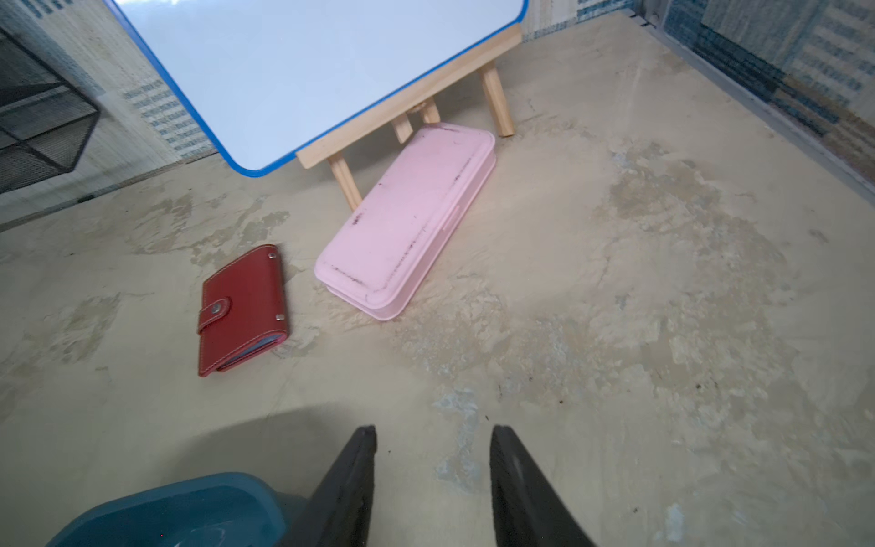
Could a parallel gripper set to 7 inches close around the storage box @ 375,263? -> yes
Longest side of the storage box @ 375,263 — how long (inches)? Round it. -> Approximately 8 inches.
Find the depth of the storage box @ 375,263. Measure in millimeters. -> 255 millimeters from the camera.
